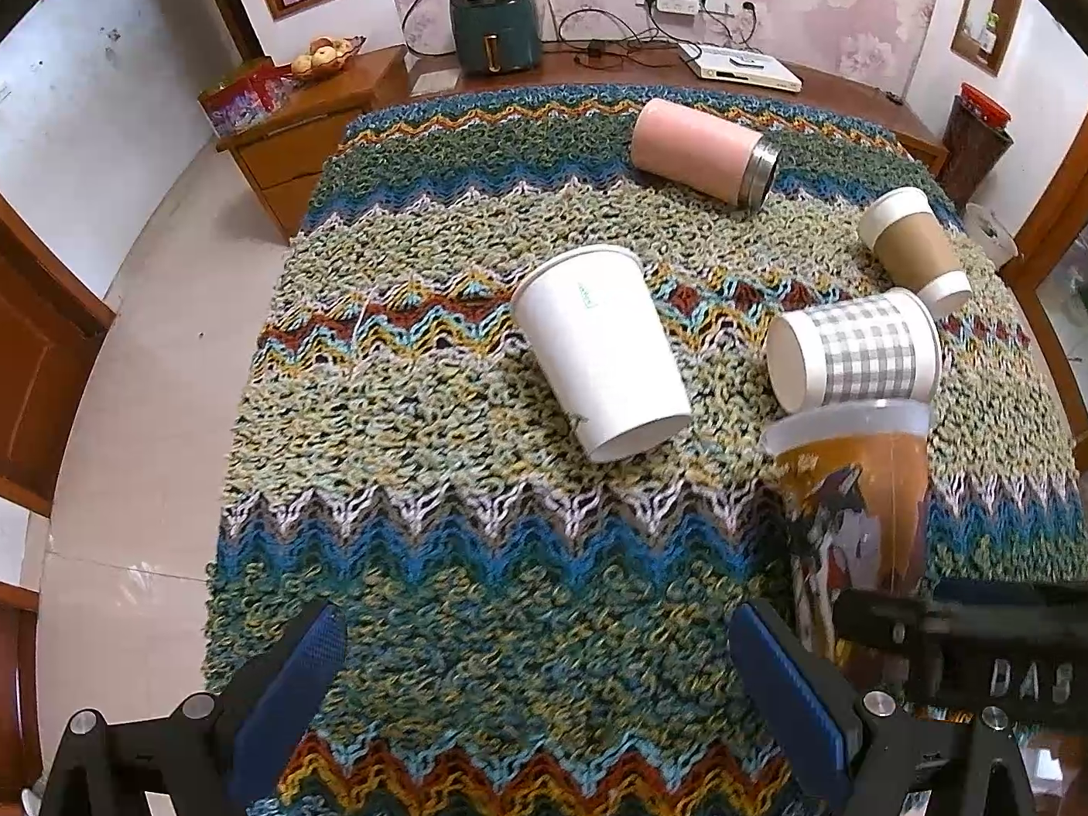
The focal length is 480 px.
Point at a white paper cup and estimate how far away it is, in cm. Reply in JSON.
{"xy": [585, 310], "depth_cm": 19.8}
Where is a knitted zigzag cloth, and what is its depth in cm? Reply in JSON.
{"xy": [538, 704], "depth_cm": 20.3}
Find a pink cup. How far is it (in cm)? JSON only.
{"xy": [688, 145], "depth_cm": 26.8}
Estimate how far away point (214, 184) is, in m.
1.582
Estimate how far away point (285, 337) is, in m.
0.294
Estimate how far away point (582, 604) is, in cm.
21.8
